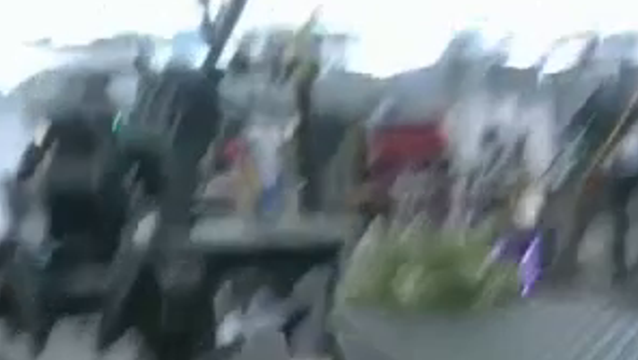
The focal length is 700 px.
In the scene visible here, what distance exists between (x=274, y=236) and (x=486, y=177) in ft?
7.983

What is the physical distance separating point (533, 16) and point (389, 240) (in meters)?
3.432

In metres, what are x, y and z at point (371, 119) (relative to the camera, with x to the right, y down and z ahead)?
(0.255, -0.298, 3.645)

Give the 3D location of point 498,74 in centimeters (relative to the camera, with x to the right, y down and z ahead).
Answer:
(91.8, -53.8, 382.2)

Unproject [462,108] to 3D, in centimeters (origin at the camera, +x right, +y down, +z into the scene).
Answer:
(72.8, -35.9, 378.5)

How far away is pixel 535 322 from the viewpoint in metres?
0.585

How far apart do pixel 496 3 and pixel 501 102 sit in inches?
19.86

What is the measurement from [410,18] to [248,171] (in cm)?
186.6

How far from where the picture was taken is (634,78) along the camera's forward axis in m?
3.909

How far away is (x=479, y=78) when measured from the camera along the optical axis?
3804 mm

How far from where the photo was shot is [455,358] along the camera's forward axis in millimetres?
478

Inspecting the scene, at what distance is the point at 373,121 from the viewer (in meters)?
3.640

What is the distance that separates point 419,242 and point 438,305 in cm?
6.9

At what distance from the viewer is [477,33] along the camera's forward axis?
378.5 cm

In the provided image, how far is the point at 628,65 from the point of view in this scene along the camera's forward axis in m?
3.906

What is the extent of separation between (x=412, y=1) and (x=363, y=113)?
0.616 meters

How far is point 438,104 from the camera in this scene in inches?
147.50

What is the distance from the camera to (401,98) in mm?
3695
